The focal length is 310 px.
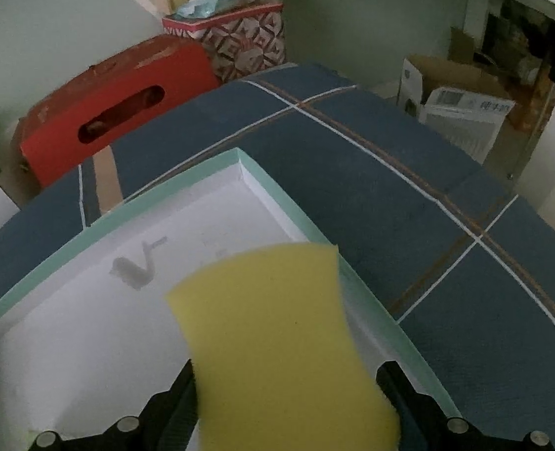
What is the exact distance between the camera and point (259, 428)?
0.264 feet

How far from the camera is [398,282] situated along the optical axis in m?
0.170

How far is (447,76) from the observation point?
453mm

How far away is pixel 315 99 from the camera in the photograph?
1.035 ft

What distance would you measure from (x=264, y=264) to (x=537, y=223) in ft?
0.789

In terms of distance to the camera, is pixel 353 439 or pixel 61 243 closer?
pixel 353 439

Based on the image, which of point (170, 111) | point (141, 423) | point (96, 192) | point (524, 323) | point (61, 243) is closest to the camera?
point (141, 423)

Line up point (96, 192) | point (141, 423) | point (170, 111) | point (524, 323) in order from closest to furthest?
point (141, 423)
point (524, 323)
point (96, 192)
point (170, 111)

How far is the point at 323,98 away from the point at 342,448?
324 mm

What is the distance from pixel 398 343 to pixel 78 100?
50.6 cm

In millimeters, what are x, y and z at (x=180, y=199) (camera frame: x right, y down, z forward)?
(-73, -22, 223)

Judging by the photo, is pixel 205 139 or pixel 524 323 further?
pixel 205 139

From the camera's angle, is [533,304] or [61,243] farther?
[61,243]

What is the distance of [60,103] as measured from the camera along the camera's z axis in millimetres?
387

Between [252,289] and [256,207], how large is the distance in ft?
0.364

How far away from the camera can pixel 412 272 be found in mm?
174

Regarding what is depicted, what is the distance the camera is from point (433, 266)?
0.175m

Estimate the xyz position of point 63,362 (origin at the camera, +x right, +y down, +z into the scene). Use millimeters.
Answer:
(-156, 88, 161)

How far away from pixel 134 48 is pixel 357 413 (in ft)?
2.297

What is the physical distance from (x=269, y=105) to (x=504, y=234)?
0.261 meters

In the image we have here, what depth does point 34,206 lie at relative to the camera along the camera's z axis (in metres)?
0.290

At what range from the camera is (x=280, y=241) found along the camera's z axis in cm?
20.0

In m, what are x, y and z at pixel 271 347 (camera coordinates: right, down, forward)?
(-0.002, 0.042, 0.099)
